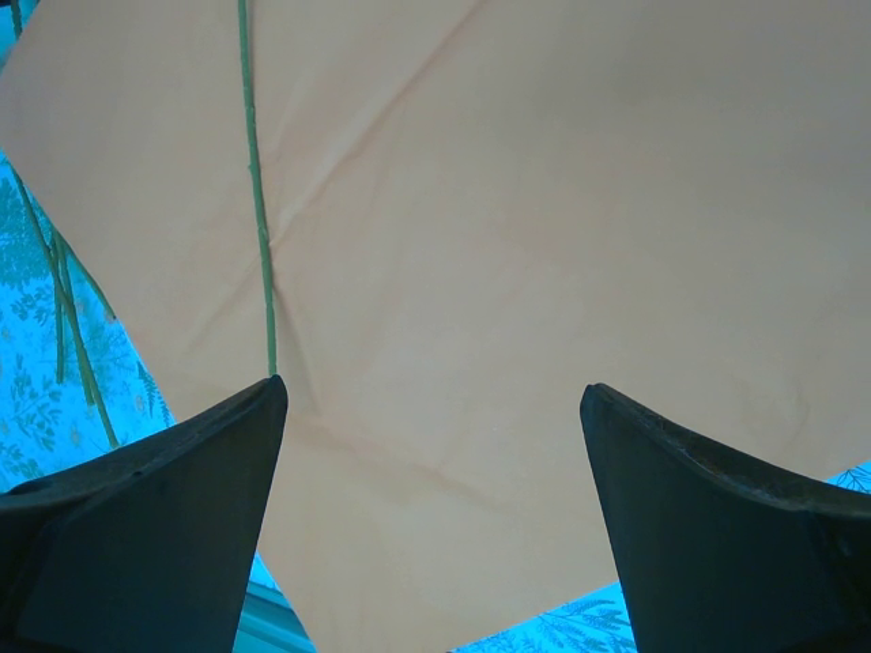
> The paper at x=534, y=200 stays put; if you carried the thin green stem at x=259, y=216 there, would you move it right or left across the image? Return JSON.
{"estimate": "right"}
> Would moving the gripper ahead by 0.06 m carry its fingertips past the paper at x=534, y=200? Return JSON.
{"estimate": false}
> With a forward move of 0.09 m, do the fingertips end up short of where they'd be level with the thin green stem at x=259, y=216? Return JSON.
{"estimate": true}
